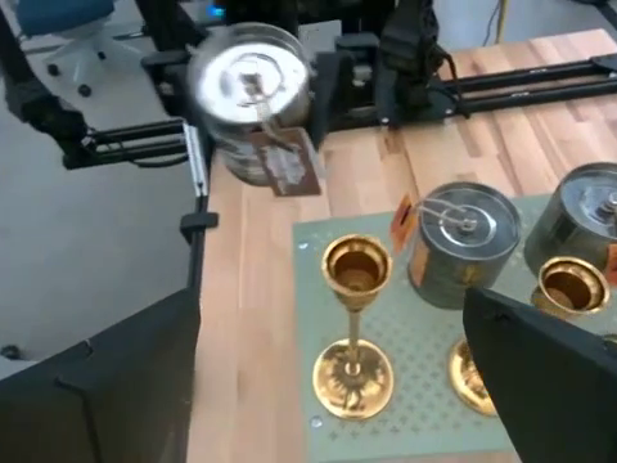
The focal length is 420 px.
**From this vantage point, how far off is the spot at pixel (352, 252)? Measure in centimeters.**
About 20 cm from the camera.

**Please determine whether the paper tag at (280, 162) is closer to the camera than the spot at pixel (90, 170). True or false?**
true

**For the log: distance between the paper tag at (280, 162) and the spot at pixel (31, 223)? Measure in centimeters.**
~203 cm

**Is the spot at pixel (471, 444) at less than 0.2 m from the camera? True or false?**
false

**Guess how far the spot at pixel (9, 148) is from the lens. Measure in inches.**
I'd say 86 in.

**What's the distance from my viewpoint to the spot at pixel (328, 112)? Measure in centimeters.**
Roughly 30 cm.

